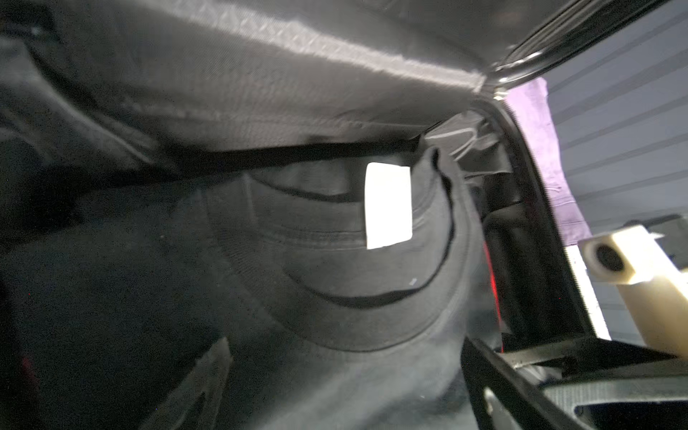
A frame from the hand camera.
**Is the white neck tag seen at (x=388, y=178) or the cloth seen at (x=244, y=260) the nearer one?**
The cloth

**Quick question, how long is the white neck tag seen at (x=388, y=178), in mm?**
Approx. 46 millimeters

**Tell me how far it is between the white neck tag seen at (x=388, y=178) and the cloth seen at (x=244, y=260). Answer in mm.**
Approx. 90 millimeters

